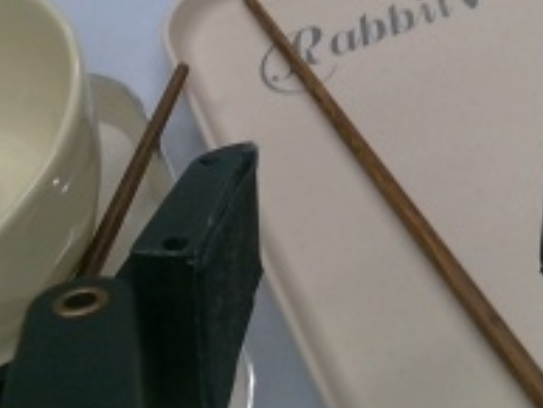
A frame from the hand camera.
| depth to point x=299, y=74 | 23 centimeters |
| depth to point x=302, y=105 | 22 centimeters |
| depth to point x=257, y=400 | 17 centimeters |
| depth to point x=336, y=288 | 18 centimeters |
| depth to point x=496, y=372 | 16 centimeters |
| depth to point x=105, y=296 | 7 centimeters |
